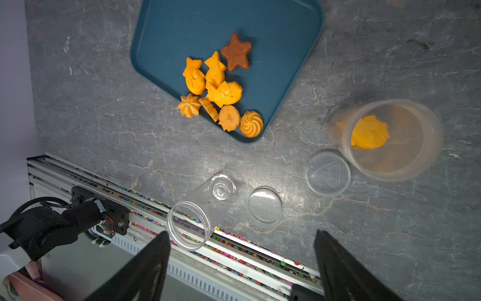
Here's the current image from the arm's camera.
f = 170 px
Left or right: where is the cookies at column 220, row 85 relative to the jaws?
Left

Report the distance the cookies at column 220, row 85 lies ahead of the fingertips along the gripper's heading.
About 22.4 cm

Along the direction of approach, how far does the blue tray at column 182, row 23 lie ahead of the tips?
About 30.0 cm

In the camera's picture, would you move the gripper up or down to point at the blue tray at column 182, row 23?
Up

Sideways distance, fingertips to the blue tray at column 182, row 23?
Left: 11.0 cm

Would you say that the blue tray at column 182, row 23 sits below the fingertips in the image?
No

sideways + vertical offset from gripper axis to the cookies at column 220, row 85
Left: 3.7 cm, up: 4.7 cm

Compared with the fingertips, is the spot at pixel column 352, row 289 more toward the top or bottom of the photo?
Bottom

